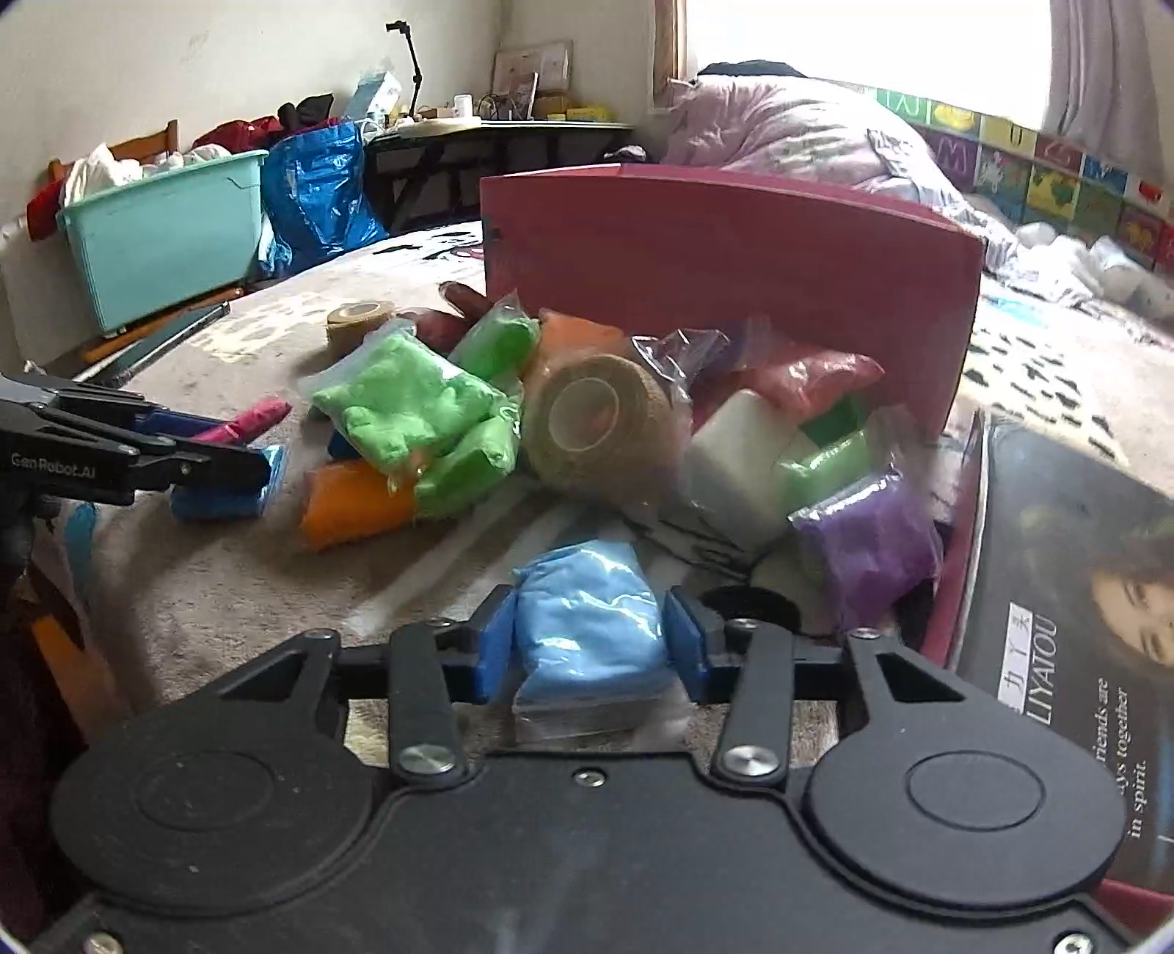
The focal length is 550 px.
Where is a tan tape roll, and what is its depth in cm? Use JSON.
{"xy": [596, 428], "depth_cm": 18.6}
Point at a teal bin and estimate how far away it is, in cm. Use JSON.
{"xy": [152, 243], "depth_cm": 76.5}
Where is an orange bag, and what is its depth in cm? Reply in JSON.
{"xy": [352, 505], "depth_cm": 18.1}
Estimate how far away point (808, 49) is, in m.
1.262
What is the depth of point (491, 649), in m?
0.100
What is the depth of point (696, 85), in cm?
117.1
